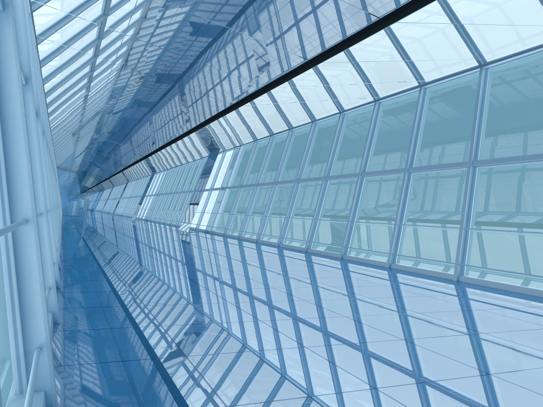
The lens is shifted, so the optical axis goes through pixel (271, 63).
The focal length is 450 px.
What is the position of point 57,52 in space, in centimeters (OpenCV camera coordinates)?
(-498, -26, 1045)

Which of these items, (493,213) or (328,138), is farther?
(493,213)

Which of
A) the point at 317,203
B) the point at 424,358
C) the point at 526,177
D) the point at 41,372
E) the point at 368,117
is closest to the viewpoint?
the point at 41,372

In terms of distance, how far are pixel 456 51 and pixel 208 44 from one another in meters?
4.59

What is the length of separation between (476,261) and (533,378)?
49.5 metres

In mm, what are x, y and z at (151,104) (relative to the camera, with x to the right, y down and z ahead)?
(-3446, 1161, 12880)

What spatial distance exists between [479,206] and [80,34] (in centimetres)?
4885

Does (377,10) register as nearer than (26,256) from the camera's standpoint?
No

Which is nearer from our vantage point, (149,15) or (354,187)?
(149,15)

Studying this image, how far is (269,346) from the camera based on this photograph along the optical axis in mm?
3696

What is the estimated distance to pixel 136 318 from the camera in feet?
14.6

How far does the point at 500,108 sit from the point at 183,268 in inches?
2056

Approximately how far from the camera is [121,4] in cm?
732

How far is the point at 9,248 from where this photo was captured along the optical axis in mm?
37777

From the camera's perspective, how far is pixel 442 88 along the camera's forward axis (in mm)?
51211

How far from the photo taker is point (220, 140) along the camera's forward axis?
1976 cm

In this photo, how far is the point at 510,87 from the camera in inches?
2101

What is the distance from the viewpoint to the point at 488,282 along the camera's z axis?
25.8 feet

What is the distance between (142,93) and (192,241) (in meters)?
6.47

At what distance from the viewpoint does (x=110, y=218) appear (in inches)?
1590

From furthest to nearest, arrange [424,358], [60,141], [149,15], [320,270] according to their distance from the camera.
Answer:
[60,141]
[320,270]
[149,15]
[424,358]

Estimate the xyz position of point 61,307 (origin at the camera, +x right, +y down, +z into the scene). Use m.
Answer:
(-2.24, 2.59, 4.78)

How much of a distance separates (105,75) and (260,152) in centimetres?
3115
